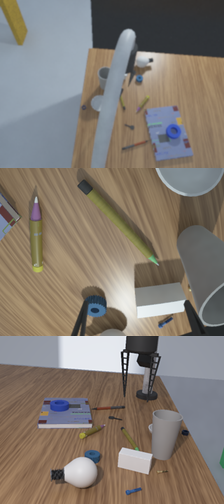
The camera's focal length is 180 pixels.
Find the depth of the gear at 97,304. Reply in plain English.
The distance between the camera and the gear at 97,304 comes out to 10.1 inches.

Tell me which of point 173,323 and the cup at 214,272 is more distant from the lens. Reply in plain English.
In this photo, of point 173,323 and the cup at 214,272, the more distant one is point 173,323.

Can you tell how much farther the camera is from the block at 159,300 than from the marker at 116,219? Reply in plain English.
The block at 159,300 is farther from the camera than the marker at 116,219 by 1.6 inches.

